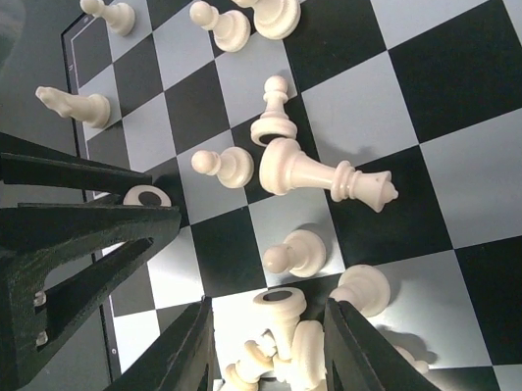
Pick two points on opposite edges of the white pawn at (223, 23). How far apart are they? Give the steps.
Real size ≈ 2.2 cm
Endpoints: (201, 1), (244, 44)
Apparent size = √((244 - 201)² + (44 - 1)²) = 61 px
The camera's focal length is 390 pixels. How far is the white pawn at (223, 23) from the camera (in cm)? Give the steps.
Distance from the camera = focal length · real size / apparent size = 390 · 2.2 / 61 = 14.1 cm
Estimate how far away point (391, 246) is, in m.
0.116
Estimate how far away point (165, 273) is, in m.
0.170
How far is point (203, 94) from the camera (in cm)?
16.1
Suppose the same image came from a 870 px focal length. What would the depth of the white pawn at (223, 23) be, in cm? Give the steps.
Distance from the camera = focal length · real size / apparent size = 870 · 2.2 / 61 = 31.4 cm
